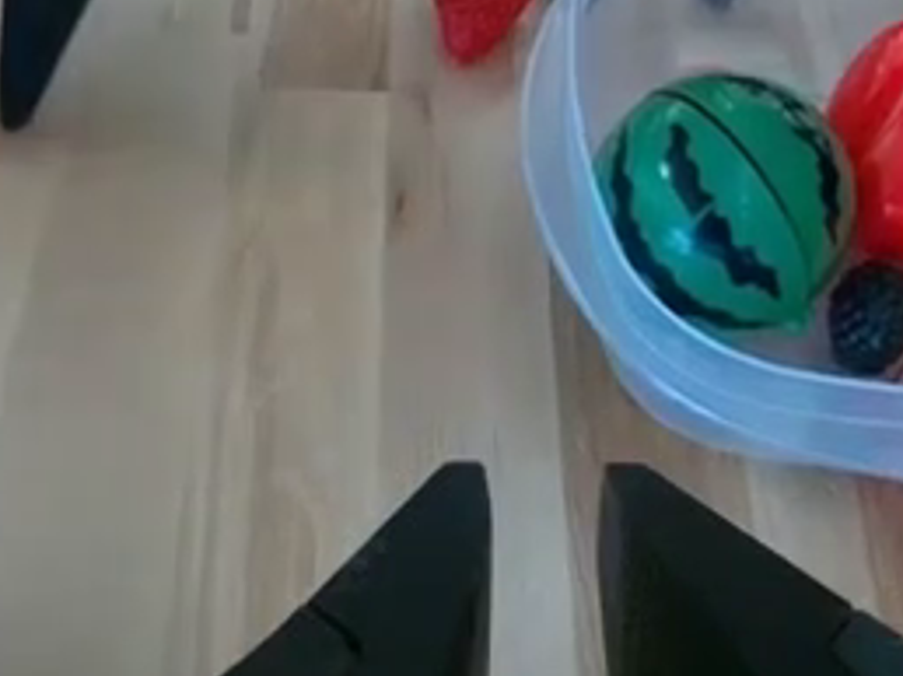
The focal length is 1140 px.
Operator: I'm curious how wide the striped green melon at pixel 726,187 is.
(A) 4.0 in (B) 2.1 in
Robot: (B) 2.1 in
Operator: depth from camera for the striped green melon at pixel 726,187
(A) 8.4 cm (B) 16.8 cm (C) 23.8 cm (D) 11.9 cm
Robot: (C) 23.8 cm
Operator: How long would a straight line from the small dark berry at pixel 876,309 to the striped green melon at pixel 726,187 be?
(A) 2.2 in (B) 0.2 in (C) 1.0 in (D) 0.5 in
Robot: (A) 2.2 in
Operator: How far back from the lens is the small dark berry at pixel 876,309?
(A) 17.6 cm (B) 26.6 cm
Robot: (B) 26.6 cm
